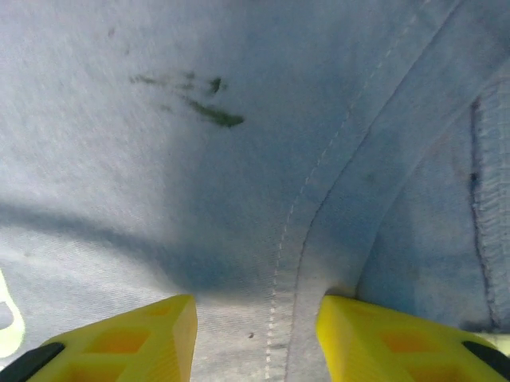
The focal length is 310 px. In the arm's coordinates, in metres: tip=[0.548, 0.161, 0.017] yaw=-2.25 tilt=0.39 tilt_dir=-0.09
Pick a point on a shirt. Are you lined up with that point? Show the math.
Shirt: at (199, 199)
Where the gripper would land: (260, 309)
Error right in the image ≈ -0.017 m
Error up in the image ≈ 0.034 m
Image right, in the arm's axes = (cos(yaw), sin(yaw)) = (cos(-2.25), sin(-2.25)) = (-0.628, -0.778)
Image up, in the arm's axes = (-sin(yaw), cos(yaw)) = (0.778, -0.628)
Move = error right · image right + error up · image up = -0.017 · (-0.628, -0.778) + 0.034 · (0.778, -0.628) = (0.037, -0.008) m
Goal = tip + move = (0.548, 0.161) + (0.037, -0.008) = (0.585, 0.153) m
Length of the move = √(0.037² + (-0.008)²) = 0.038 m
Lined up (within 0.02 m)? 0.038 ≥ 0.02, so no
